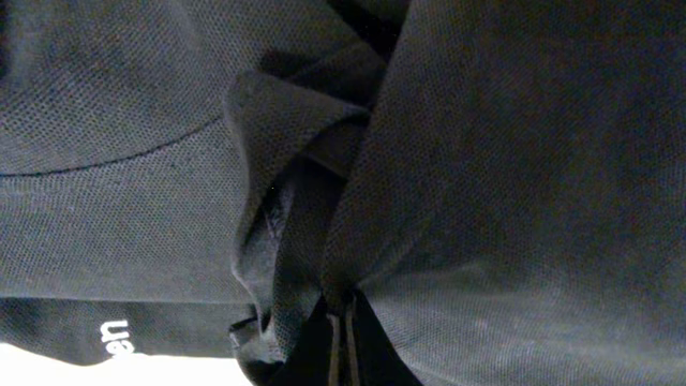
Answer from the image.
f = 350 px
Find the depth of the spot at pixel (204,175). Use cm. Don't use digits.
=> Nine centimetres
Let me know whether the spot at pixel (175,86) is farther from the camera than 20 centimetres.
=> No
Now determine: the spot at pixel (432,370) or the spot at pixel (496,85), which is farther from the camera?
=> The spot at pixel (432,370)
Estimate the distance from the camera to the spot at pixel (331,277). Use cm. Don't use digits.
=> Nine centimetres
